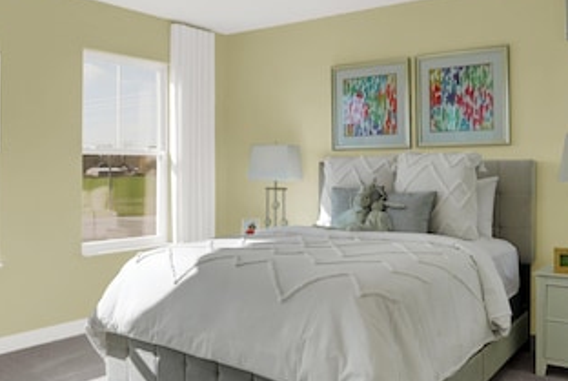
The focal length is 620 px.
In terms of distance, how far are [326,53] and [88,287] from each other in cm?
267

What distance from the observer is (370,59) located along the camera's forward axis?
4949 mm

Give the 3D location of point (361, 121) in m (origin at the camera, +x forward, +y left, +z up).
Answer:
(4.99, -0.62, 0.56)

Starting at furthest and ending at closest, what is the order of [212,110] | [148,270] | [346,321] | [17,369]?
[212,110], [17,369], [148,270], [346,321]

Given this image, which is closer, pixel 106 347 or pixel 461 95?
pixel 106 347

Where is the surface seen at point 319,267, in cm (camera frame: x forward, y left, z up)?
(273, -15, -33)

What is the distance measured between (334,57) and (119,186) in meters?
2.06

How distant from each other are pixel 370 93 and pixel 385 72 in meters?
0.21

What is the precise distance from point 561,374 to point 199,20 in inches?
150

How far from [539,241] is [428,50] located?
158 centimetres

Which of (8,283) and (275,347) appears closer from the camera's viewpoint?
(275,347)

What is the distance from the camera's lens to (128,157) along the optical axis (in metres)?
5.10

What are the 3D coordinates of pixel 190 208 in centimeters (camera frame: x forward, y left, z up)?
(540, 81, -15)

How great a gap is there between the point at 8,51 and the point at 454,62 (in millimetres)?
3121

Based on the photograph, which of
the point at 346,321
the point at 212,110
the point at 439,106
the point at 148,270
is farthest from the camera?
the point at 212,110

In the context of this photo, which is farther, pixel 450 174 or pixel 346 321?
pixel 450 174

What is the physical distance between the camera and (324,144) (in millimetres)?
5245

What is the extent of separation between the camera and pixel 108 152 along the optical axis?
193 inches

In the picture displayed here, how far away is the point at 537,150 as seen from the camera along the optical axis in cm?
423

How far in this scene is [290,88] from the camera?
5.43m

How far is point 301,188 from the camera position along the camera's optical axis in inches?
212

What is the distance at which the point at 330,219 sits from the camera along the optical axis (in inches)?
174

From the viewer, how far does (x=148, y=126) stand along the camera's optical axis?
5259 mm
